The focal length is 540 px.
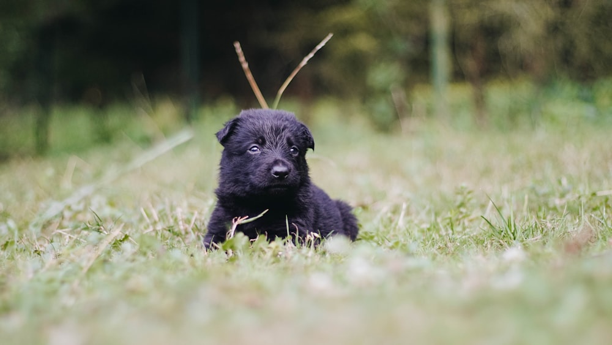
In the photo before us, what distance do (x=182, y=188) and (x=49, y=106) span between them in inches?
175

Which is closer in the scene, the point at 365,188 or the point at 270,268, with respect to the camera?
the point at 270,268

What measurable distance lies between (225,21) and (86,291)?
8296 millimetres

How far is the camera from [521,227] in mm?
2883

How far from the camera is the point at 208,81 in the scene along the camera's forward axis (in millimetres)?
9773

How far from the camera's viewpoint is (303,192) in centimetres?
316

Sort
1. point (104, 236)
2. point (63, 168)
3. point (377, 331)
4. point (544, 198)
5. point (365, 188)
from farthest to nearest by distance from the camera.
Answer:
point (63, 168)
point (365, 188)
point (544, 198)
point (104, 236)
point (377, 331)

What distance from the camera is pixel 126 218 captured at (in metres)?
3.57

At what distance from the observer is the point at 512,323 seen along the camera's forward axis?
1399 millimetres

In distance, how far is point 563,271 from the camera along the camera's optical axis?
1.67m

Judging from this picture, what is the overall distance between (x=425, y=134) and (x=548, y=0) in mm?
2956

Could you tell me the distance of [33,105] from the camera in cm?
1034

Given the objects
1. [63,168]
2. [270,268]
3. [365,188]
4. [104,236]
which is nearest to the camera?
[270,268]

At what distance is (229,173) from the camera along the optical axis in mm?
3205

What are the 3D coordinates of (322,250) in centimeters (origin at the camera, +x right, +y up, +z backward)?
(8, -38, -266)

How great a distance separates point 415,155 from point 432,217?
8.97 feet

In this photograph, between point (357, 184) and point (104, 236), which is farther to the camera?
point (357, 184)

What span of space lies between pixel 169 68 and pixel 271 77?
2.04 meters

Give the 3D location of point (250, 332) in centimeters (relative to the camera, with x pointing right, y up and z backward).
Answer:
(-15, -44, -146)

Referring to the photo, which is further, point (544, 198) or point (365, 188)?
point (365, 188)

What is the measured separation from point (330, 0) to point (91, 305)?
27.6 ft

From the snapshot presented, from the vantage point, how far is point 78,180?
18.4ft

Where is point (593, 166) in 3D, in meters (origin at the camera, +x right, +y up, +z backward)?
(2.49, 0.05, -4.66)
